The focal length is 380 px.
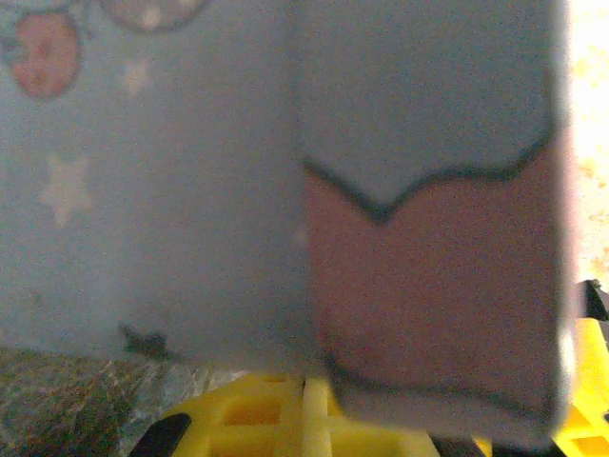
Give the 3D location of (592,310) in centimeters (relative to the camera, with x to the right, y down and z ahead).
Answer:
(16.0, 4.5, 20.3)

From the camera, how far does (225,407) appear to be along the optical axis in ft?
0.221

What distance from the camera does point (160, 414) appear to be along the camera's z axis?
0.092 metres

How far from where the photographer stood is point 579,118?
1.728 ft

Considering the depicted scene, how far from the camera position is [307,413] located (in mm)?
62

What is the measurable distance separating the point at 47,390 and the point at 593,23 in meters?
0.723

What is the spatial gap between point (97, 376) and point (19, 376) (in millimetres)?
16

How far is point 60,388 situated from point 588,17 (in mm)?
723

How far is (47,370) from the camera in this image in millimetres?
67

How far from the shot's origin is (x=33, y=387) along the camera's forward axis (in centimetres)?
6.4

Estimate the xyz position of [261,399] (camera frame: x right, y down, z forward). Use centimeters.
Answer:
(-0.7, 3.2, 7.0)

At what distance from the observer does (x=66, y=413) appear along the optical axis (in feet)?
0.228

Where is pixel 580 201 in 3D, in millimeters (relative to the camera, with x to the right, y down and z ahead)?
(397, -40, 523)

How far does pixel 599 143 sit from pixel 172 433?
653mm

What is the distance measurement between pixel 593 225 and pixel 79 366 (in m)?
0.635

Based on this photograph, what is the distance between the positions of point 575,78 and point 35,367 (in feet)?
2.244

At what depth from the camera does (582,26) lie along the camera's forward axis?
529 millimetres

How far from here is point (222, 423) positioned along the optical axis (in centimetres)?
6.5
